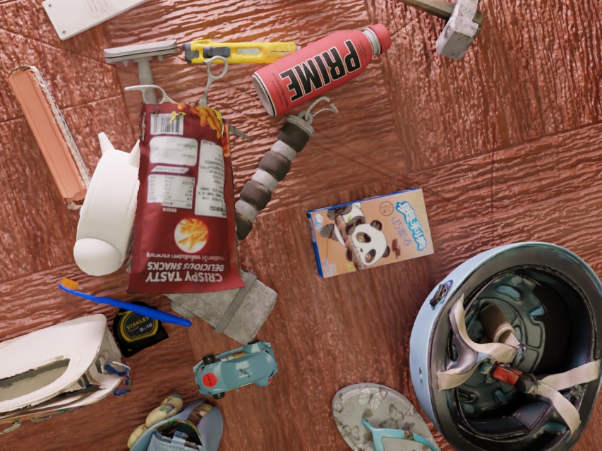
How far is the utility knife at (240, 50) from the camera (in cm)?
82.4
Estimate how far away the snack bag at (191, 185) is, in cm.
71.8
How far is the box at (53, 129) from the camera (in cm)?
78.7
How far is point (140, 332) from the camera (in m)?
0.794
